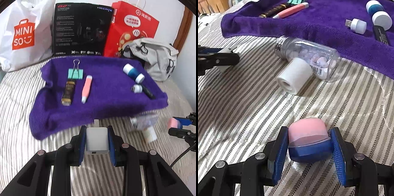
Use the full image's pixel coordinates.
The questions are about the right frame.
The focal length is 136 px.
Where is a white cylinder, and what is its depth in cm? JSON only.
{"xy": [295, 76], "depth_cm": 13.6}
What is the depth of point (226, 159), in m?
0.119
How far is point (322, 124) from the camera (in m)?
0.114
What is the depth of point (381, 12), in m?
0.177
